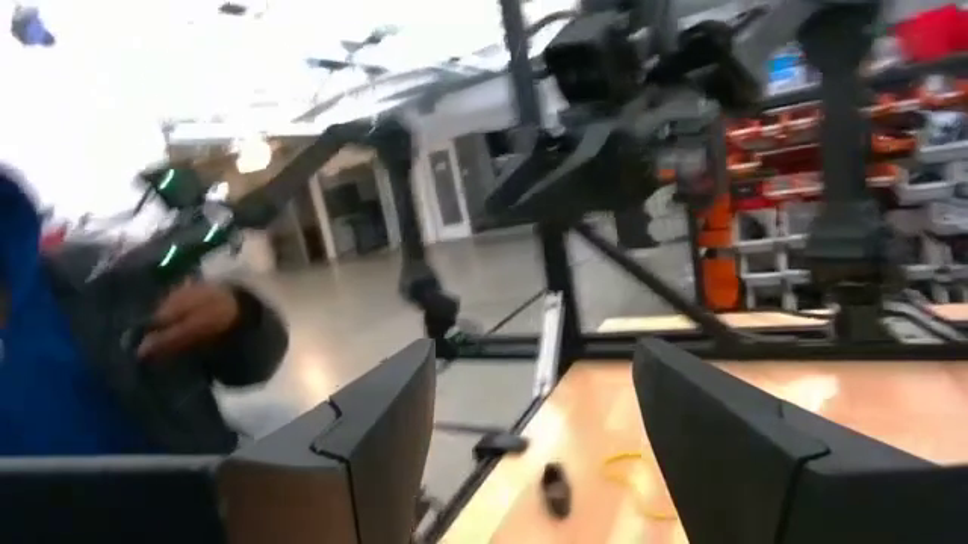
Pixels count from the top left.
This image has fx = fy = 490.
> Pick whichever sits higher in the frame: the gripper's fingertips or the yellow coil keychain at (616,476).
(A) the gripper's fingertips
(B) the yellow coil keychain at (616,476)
(A)
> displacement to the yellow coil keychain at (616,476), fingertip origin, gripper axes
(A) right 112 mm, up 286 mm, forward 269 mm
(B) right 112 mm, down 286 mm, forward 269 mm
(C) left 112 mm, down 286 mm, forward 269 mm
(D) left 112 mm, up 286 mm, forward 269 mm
(B)
